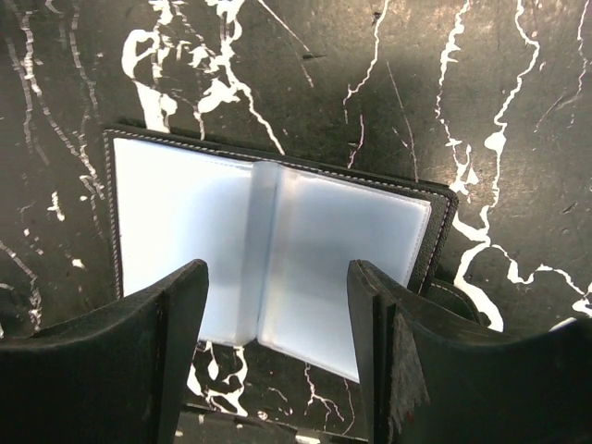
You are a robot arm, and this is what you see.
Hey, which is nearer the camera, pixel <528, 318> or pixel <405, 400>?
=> pixel <405, 400>
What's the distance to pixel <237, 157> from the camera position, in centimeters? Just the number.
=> 15.7
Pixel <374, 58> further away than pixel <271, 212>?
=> no
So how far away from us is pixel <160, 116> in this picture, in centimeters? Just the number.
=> 16.2
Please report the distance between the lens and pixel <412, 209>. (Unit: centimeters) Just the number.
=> 14.5
